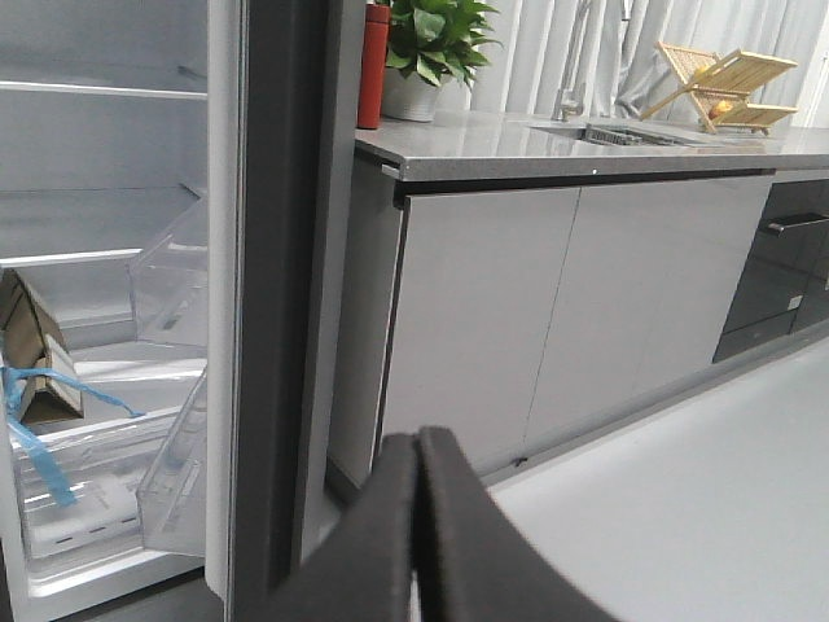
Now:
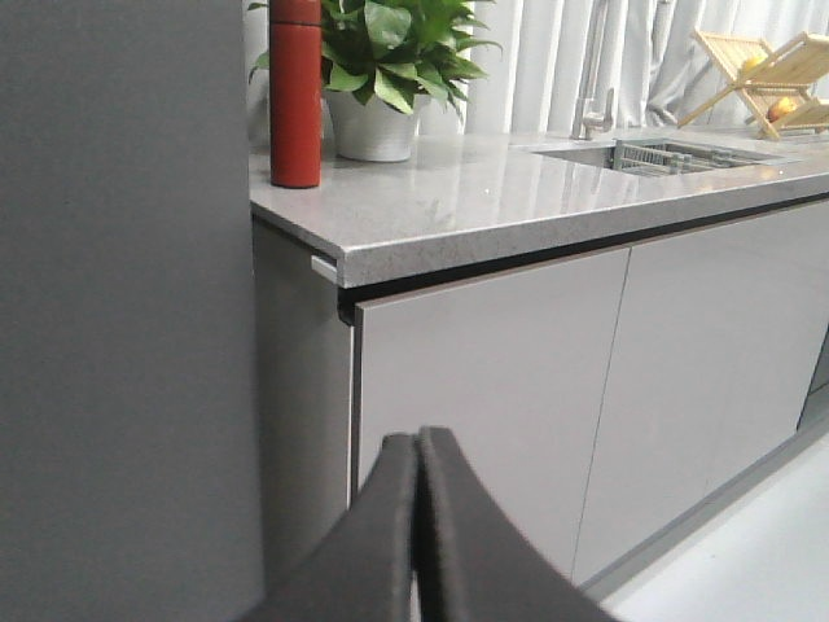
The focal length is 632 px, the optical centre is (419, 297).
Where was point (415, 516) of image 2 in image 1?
on the gripper
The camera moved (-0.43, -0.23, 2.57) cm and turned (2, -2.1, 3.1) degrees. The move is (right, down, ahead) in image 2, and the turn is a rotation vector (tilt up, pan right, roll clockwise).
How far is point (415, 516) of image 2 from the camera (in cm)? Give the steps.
Same point in image 1: it moves with the camera, so can't triangulate
Depth by eye ≈ 8.8 cm
